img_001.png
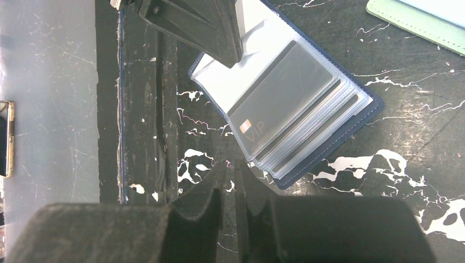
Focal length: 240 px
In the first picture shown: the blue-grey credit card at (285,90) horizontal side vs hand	right
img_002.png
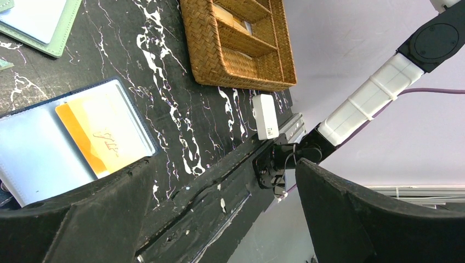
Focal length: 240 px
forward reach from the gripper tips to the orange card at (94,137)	6.1 cm
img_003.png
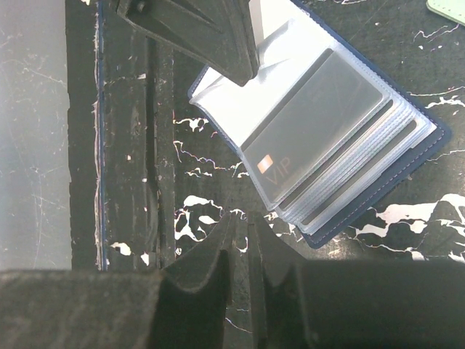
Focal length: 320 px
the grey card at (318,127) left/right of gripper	right
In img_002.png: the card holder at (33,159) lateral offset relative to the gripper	14.9 cm to the left
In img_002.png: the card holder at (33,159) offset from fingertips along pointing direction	1.9 cm
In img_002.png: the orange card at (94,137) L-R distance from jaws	12.7 cm to the left
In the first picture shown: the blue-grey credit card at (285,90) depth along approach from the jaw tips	5.8 cm
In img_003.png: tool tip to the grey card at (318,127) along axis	5.2 cm
